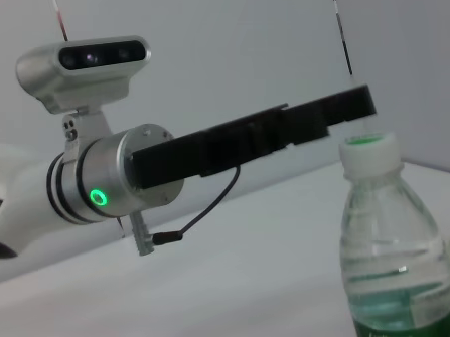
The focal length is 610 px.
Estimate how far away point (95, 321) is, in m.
0.621
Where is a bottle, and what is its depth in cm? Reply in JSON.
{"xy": [396, 269], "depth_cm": 31.9}
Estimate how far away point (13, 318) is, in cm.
67.6
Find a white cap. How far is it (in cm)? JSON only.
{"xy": [371, 155], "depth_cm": 33.0}
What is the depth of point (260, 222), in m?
0.788
